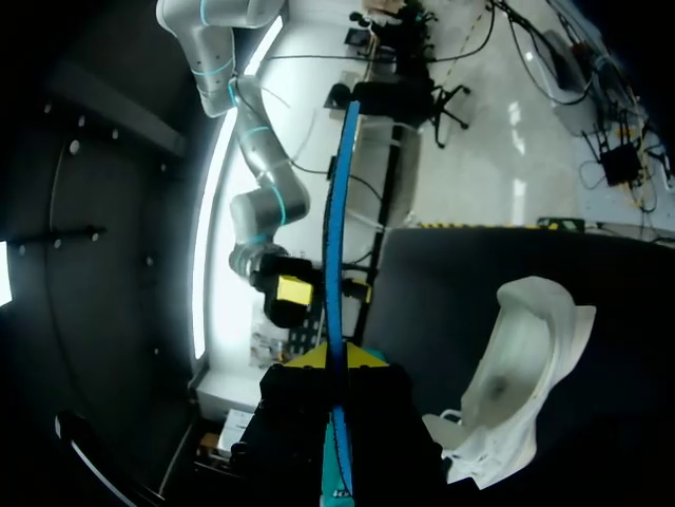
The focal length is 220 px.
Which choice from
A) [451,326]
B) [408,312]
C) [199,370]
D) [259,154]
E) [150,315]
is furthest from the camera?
[199,370]

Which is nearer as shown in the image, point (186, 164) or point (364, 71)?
point (186, 164)

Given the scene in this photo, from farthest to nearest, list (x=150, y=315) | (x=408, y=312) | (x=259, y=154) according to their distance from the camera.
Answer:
(x=150, y=315)
(x=408, y=312)
(x=259, y=154)

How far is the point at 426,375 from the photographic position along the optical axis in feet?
1.250

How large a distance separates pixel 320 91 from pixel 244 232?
3.366 m

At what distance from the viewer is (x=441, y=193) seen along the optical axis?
1.789 metres

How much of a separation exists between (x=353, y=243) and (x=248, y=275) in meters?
2.833

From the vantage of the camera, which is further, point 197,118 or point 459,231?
point 197,118

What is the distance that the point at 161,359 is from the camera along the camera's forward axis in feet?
8.132

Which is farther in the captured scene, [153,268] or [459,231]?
[153,268]

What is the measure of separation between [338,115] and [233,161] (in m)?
1.655

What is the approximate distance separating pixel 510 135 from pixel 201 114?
11.922 ft

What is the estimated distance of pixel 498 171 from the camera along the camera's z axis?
1070 millimetres

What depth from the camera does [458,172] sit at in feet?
5.007

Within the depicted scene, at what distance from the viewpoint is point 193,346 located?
2.523 metres

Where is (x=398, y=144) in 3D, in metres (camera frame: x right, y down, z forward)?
(0.908, -1.744, 2.979)

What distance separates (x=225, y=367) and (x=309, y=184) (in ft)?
10.954

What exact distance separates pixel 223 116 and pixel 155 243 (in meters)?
1.978

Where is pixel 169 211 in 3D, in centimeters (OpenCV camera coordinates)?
(-244.9, -68.8, 249.9)

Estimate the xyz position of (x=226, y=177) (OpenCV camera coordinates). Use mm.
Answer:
(-1623, -1177, 2789)

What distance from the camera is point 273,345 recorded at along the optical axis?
3202 mm

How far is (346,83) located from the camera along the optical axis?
8.811 feet

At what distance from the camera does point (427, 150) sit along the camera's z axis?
2083 mm
